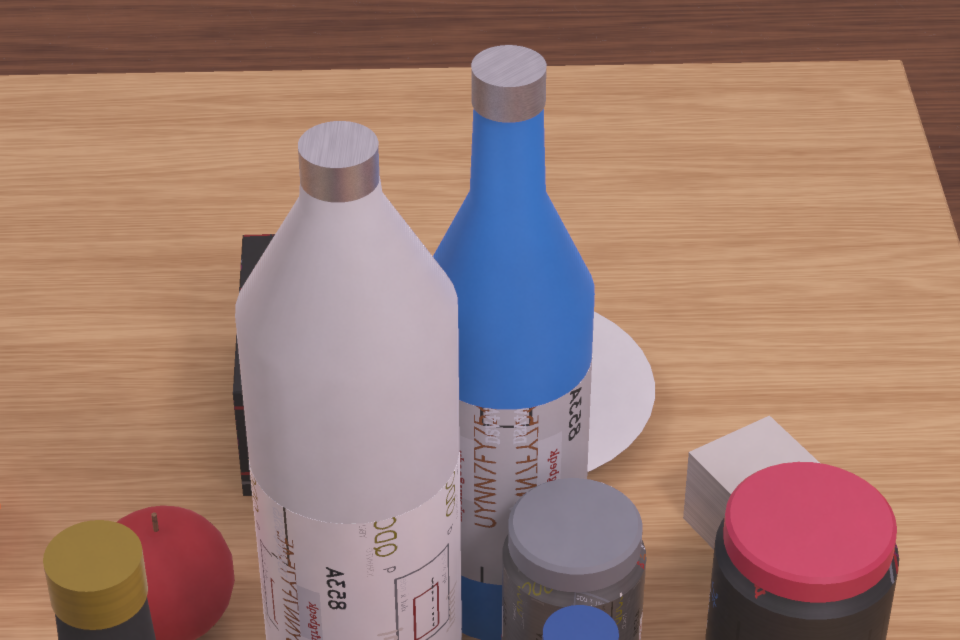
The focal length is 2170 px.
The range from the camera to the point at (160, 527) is one hundred centimetres.
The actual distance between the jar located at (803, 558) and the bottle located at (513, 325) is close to fifteen centimetres.
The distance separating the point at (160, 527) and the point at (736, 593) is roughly twenty-seven centimetres.
